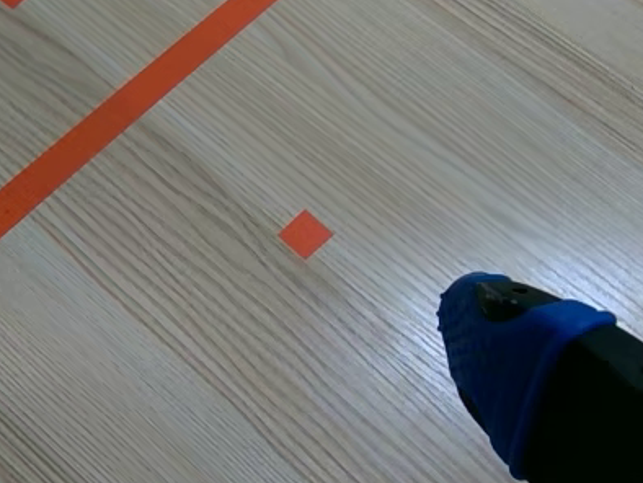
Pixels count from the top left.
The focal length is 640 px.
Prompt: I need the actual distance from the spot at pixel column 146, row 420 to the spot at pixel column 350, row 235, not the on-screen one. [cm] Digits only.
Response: 13.2

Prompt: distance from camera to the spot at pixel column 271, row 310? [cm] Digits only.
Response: 30.2

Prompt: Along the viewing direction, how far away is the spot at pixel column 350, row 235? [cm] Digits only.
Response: 32.3

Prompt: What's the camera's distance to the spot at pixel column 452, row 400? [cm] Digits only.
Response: 29.6

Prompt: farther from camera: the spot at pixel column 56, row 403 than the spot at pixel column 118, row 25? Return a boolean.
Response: false

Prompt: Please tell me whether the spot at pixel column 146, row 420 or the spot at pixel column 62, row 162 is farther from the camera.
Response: spot at pixel column 62, row 162

